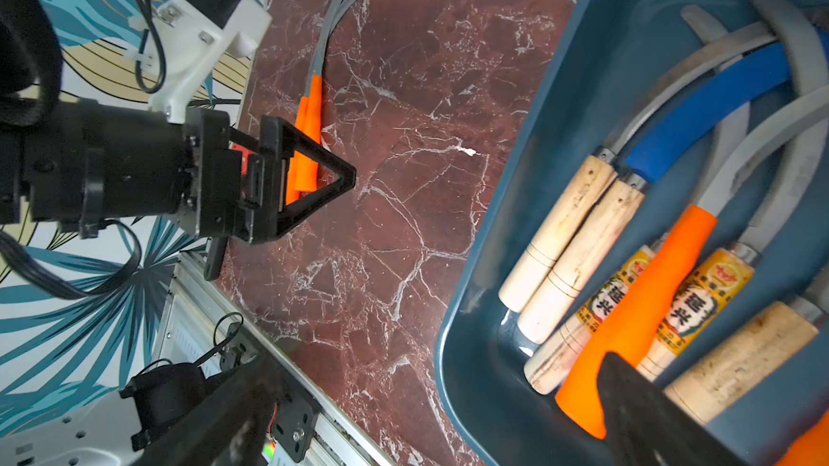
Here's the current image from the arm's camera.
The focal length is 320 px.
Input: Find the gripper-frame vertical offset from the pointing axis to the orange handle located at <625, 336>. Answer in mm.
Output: 78 millimetres down
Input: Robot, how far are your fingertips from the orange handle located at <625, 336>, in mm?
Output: 160 millimetres
